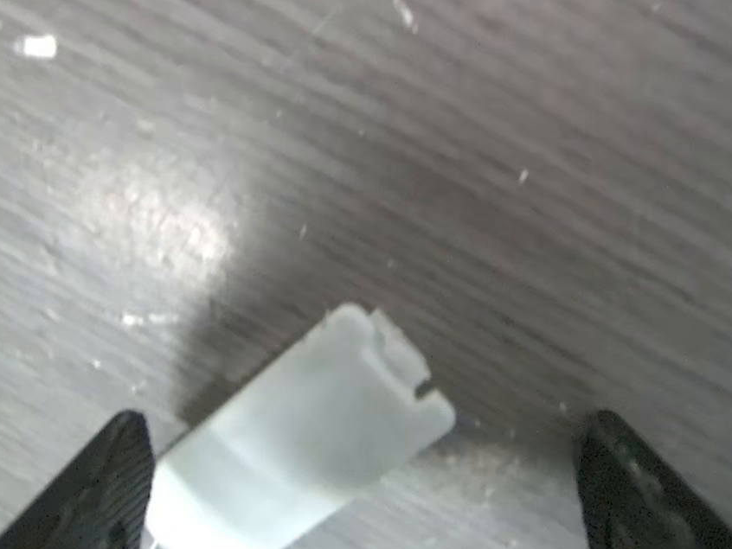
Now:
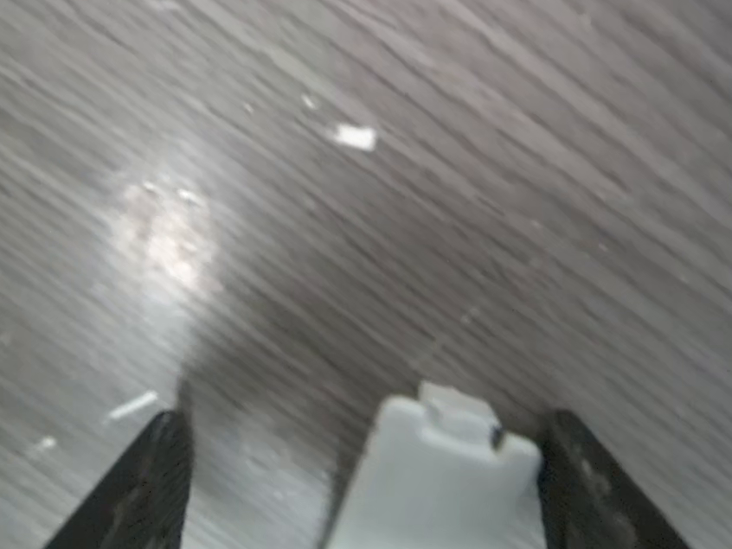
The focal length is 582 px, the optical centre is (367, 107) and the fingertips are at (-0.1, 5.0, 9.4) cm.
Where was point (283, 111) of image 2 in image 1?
out of view
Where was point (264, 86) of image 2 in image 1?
out of view
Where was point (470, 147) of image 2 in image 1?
[138, 38]
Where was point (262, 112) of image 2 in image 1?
out of view
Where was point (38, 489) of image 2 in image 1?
out of view
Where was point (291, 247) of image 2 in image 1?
[8, 157]
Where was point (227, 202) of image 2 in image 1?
out of view
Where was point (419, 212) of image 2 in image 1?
[109, 107]
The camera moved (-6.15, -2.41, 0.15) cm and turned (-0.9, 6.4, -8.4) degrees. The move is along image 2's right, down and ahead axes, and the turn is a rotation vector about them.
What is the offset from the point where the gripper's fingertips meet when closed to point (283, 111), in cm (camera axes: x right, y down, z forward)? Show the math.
In image 1: out of view, so can't triangulate
Estimated depth ≈ 8.9 cm
Right of the camera = (x - centre x) × depth / focal length = (283 - 367) × 8.9 / 582 = -1.3 cm
Down from the camera = (y - centre y) × depth / focal length = (111 - 107) × 8.9 / 582 = 0.1 cm
From the fingertips = (right, down, depth) - fingertips = (-1.3, 0.1, 8.9) - (-0.1, 5.0, 9.4) = (-1.2, -4.9, -0.5) cm
Between the fingers? no
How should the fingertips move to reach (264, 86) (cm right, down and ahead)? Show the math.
In image 1: out of view, so can't triangulate
Estimated depth ≈ 8.8 cm
Right of the camera = (x - centre x) × depth / focal length = (264 - 367) × 8.8 / 582 = -1.6 cm
Down from the camera = (y - centre y) × depth / focal length = (86 - 107) × 8.8 / 582 = -0.3 cm
From the fingertips = (right, down, depth) - fingertips = (-1.6, -0.3, 8.8) - (-0.1, 5.0, 9.4) = (-1.5, -5.3, -0.6) cm
Between the fingers? no
